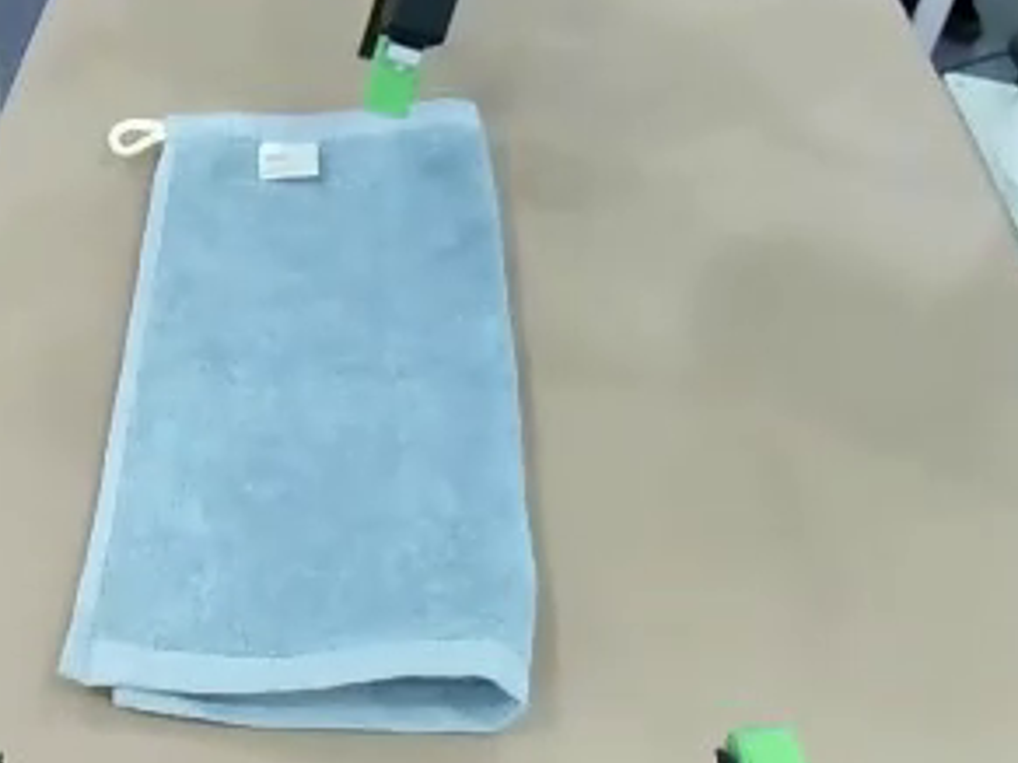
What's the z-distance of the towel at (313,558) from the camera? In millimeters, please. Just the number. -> 507
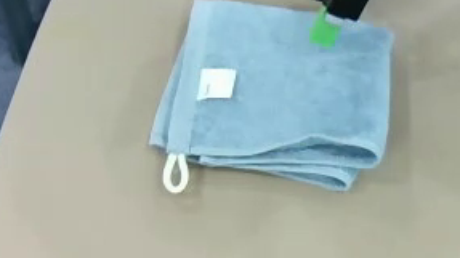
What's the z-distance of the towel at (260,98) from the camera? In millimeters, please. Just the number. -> 507
